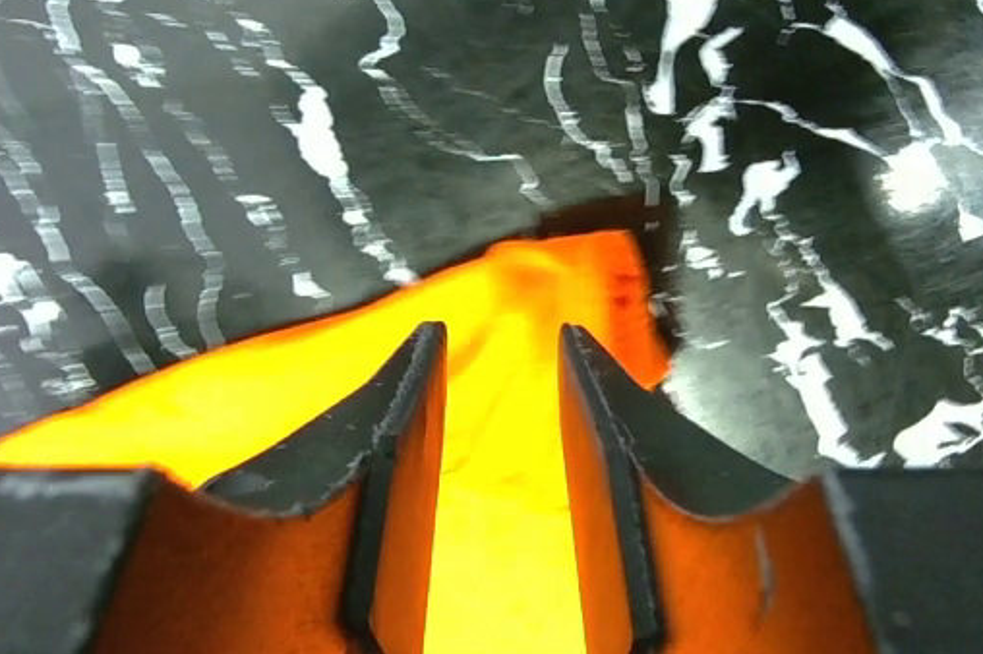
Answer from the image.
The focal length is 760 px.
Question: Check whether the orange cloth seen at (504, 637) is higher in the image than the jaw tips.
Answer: No.

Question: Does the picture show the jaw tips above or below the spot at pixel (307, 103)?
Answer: Below.

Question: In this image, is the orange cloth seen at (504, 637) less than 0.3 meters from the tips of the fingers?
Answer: Yes.

